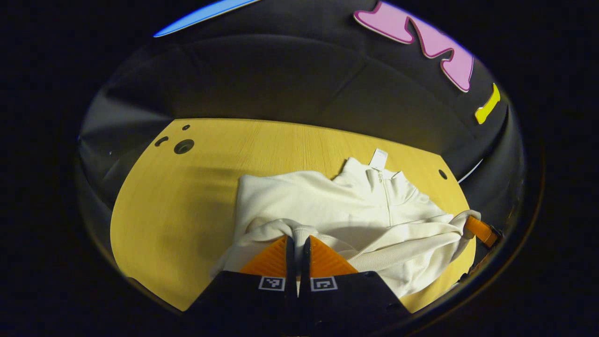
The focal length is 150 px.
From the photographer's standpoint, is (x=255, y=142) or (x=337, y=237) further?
(x=255, y=142)

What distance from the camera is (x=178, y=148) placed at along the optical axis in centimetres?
26.9

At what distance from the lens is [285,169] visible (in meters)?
0.283

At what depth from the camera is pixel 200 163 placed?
25.7cm

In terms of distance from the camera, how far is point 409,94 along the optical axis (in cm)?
23.5

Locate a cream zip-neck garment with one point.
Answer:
(327, 205)

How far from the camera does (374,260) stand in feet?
0.427

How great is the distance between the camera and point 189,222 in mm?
178

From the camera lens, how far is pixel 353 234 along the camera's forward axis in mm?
209

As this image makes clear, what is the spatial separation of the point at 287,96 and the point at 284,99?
0.48 inches

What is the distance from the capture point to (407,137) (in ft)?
1.293

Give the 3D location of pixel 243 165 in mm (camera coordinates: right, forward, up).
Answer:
(-105, 272, 13)

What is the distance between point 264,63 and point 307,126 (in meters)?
0.223

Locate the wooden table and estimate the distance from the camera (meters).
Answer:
(187, 196), 0.205 meters

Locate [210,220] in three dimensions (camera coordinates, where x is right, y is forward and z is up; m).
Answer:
(-0.136, 0.192, -0.086)

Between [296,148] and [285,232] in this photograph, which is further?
[296,148]

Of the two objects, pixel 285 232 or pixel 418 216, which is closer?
pixel 285 232

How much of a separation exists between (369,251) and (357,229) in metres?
0.068

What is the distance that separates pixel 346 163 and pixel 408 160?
254mm
